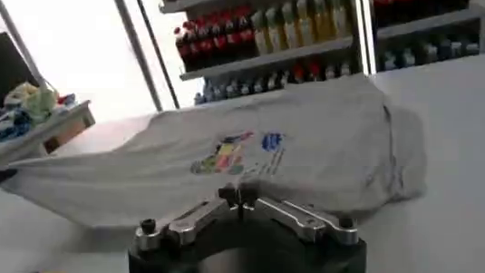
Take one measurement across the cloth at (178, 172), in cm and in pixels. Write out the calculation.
Physical span ≈ 57.4 cm
Edge pixels: (25, 197), (422, 133)
Span in pixels = √((422 − 25)² + (197 − 133)²) = 402 px
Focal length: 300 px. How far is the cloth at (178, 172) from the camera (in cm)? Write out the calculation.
Distance = focal length × physical span ÷ span in pixels = 300 × 57.4 ÷ 402 = 42.8 cm
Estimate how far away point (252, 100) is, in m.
0.72
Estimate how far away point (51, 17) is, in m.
2.57
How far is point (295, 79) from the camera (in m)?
1.48
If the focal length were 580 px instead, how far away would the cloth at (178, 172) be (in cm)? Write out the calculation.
Distance = focal length × physical span ÷ span in pixels = 580 × 57.4 ÷ 402 = 82.8 cm
